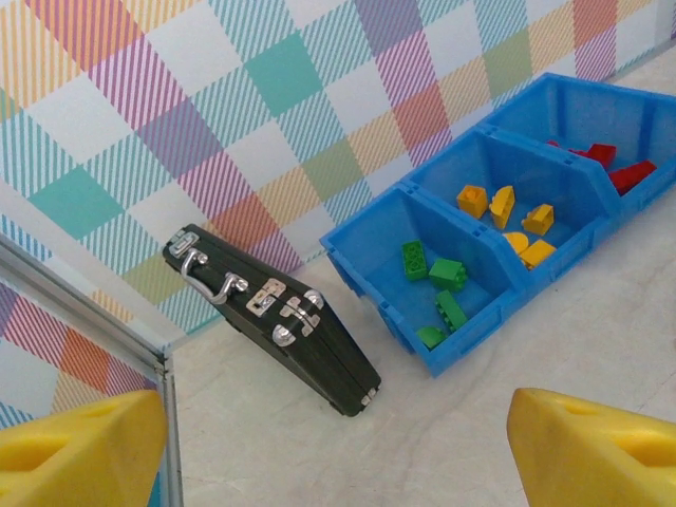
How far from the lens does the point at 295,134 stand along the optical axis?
646 mm

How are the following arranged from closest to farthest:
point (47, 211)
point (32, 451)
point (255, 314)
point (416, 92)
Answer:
point (32, 451)
point (255, 314)
point (47, 211)
point (416, 92)

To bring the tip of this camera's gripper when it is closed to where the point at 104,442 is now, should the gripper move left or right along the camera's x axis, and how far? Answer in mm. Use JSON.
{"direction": "left", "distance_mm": 40}

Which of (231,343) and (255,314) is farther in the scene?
(231,343)

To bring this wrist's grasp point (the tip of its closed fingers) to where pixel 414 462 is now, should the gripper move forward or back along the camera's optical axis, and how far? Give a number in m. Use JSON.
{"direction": "forward", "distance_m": 0.376}

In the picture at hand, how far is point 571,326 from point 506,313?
0.080 meters

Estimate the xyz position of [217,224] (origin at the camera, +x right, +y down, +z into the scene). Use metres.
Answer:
(-0.190, -0.050, 0.687)

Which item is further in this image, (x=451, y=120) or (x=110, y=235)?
(x=451, y=120)

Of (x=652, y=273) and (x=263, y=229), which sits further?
(x=263, y=229)

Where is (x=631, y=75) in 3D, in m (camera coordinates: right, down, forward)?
(0.544, -0.327, 0.747)

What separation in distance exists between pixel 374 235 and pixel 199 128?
0.986 feet

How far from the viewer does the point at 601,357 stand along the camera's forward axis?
1.511 feet

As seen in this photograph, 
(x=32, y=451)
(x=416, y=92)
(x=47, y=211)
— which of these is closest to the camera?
(x=32, y=451)

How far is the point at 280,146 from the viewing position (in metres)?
0.648

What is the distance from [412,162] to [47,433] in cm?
73.4

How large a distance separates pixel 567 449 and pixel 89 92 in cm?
61.6

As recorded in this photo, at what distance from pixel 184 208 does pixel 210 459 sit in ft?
1.223

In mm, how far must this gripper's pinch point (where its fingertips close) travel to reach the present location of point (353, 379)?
401

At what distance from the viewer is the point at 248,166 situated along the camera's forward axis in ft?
2.127

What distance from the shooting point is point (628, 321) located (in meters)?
0.473

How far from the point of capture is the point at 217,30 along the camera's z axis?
530 millimetres

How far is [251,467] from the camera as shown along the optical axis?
0.544m

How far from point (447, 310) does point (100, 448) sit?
508 mm

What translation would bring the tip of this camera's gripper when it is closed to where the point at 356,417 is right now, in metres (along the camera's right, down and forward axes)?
(0.030, 0.174, 0.438)

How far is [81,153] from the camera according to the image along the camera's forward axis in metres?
0.556

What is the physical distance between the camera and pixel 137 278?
69.0 centimetres

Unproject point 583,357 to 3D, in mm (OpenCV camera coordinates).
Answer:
(286, 117, 468)
